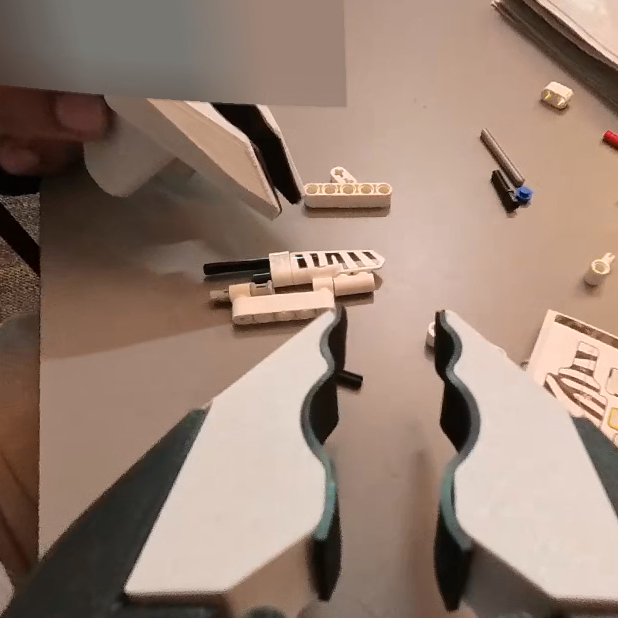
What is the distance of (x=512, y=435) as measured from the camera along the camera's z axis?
8.1cm

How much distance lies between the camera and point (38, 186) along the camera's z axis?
259 millimetres

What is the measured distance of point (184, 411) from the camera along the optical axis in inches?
7.20

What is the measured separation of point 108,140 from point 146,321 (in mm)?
67

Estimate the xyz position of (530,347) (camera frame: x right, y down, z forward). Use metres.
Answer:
(0.089, 0.016, 0.183)

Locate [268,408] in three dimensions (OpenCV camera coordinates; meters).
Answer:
(-0.006, 0.020, 0.095)

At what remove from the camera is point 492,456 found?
0.254 ft

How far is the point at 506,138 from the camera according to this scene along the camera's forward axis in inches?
9.90

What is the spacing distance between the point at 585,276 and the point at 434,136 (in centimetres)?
10.8

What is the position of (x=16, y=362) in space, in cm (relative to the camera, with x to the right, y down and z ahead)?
(-13.9, 3.0, 27.3)

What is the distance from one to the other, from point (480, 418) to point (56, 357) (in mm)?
167

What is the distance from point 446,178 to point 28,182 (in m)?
0.192

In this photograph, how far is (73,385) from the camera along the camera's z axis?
0.194 meters

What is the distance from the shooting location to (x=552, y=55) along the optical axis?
0.289 metres

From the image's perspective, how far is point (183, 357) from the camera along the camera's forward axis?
0.643 feet

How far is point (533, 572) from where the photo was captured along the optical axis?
5.8cm
